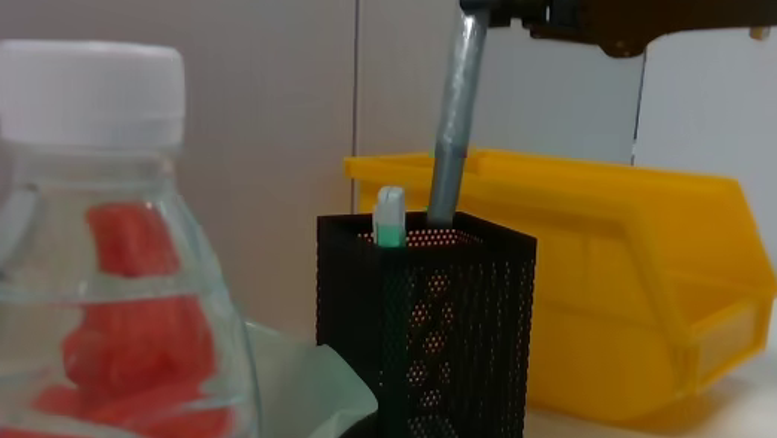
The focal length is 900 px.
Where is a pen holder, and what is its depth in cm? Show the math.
Pixel: (427, 319)
Edge pixels: (344, 359), (527, 359)
Span in the image = 527 − 344 = 183 px
Physical span ≈ 7.7 cm
Depth = focal length × physical span ÷ span in the image = 900 × 7.7 ÷ 183 = 37.9 cm
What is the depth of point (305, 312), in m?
0.56
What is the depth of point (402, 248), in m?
0.35
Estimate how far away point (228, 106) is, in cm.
48.0
